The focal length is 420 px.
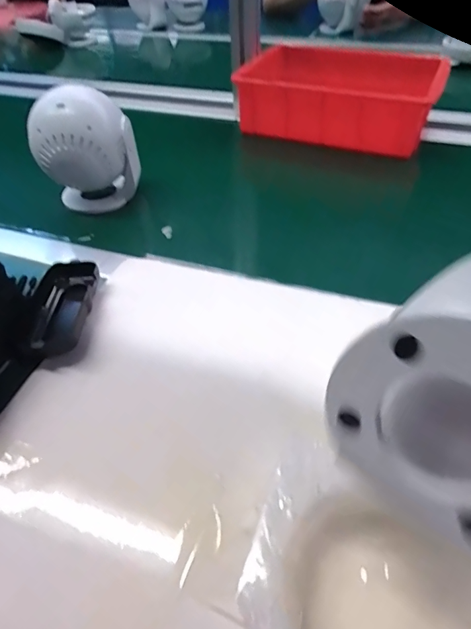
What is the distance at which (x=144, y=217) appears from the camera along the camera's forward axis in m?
0.782

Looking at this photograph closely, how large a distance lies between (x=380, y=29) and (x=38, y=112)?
1029mm

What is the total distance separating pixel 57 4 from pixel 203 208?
2.338 ft

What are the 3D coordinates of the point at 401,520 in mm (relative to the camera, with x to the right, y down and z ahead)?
(102, 127, 257)

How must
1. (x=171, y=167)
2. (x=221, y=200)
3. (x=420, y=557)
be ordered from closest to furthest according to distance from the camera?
(x=420, y=557)
(x=171, y=167)
(x=221, y=200)

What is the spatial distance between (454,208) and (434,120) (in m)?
0.162

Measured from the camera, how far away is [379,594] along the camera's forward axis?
23.3 cm

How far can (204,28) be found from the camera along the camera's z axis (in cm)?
119.4

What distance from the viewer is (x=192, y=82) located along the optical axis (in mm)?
1299

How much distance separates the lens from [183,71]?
1.265m

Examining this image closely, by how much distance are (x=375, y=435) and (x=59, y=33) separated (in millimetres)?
1310

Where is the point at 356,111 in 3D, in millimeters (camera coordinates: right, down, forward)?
(167, -279, 572)

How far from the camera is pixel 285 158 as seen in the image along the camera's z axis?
2.653ft

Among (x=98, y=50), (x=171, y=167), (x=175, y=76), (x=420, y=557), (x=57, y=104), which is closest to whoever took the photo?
(x=420, y=557)

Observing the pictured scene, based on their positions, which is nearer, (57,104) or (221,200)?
(57,104)

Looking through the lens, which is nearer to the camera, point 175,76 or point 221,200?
point 221,200

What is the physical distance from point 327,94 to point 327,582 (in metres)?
0.571

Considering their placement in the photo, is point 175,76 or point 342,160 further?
point 175,76

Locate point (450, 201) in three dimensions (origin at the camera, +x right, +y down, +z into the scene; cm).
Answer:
(39.7, -20.8, 76.6)

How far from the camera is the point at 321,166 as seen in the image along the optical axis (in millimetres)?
805

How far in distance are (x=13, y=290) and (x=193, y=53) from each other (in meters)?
1.147

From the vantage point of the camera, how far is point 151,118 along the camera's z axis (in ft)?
2.252

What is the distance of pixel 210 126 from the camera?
751 millimetres
